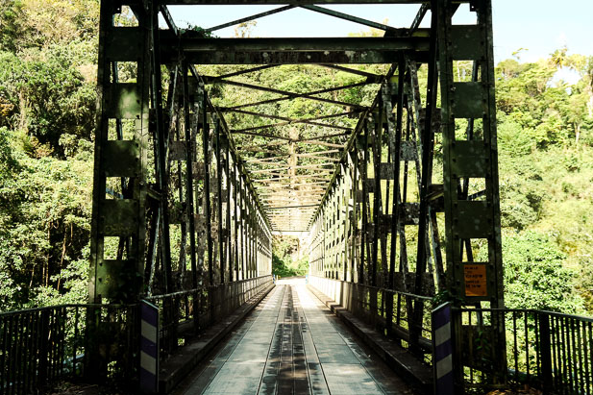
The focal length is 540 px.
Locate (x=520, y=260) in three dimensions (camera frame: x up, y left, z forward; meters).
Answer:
(-2.95, -10.42, 26.01)

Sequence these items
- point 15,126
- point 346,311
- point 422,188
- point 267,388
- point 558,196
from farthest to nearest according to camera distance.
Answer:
point 558,196 > point 15,126 > point 346,311 > point 422,188 > point 267,388

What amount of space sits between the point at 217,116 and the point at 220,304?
4.82m

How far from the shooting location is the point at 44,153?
33.4 metres

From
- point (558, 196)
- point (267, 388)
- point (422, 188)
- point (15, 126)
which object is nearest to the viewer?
point (267, 388)

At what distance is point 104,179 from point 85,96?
1232 inches

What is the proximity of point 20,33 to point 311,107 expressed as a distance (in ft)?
87.2

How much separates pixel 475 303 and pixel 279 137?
1218 centimetres

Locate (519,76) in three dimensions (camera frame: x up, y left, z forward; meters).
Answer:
(16.53, -30.32, 75.52)

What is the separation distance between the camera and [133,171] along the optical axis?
6.16m

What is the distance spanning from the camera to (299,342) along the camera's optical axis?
1040cm

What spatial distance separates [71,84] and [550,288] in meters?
30.2

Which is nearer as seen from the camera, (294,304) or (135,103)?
(135,103)

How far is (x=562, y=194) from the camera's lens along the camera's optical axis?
41.4 meters

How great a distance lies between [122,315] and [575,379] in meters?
4.46

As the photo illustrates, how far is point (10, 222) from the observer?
22.5 m

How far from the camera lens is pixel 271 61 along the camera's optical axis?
30.5 ft

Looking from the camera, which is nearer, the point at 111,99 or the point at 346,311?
the point at 111,99

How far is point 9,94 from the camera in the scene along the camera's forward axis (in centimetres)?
3459

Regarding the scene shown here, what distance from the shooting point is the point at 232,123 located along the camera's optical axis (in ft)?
124

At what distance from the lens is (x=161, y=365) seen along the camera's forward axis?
21.5 feet

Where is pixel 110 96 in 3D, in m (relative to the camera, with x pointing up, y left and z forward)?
(1.20, 2.22, 6.34)
